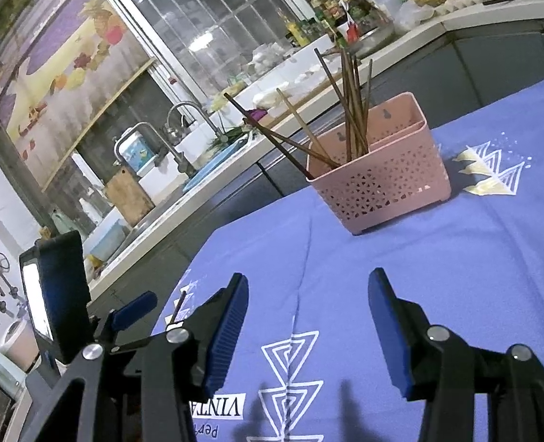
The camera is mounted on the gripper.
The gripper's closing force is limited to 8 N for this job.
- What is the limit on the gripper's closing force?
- 8 N
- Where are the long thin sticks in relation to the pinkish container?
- The sticks are standing inside the pinkish container.
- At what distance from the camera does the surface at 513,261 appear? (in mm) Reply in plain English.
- Maybe 205 millimeters.
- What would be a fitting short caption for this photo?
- Robot gripper facing a container of sticks
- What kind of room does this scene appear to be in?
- A kitchen
